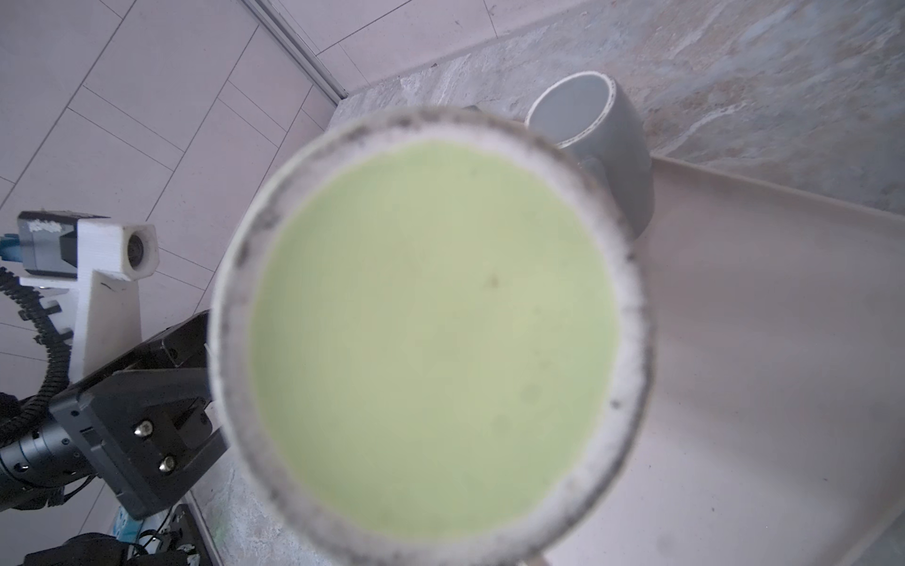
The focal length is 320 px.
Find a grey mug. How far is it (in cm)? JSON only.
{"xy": [582, 112], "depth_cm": 18.2}
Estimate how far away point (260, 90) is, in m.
0.622
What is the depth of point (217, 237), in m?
0.618
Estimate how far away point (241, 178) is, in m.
0.627
